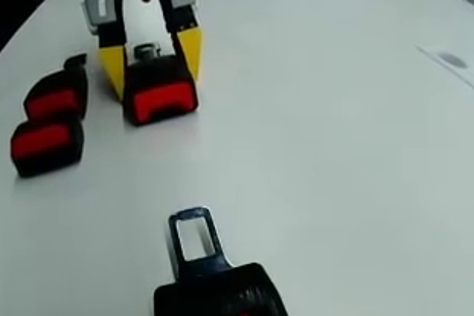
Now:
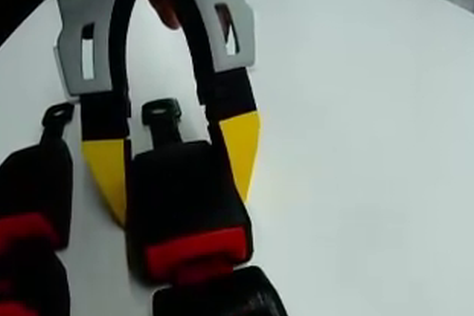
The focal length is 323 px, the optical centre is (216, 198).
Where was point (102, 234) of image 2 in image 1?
[102, 110]
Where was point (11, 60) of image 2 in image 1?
[26, 39]
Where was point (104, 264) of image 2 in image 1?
[102, 122]
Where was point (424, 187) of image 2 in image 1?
[331, 77]
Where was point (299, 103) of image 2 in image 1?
[243, 40]
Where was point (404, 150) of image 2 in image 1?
[320, 60]
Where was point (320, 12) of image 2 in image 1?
out of view
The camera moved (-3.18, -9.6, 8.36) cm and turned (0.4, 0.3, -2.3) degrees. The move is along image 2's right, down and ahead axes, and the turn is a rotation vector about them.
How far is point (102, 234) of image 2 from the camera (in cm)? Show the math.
In image 1: (102, 110)
Lens distortion: too large to triangulate
Estimated depth: about 16.8 cm
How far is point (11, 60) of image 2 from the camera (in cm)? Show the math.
In image 1: (26, 39)
Lens distortion: too large to triangulate
Estimated depth: about 38.4 cm
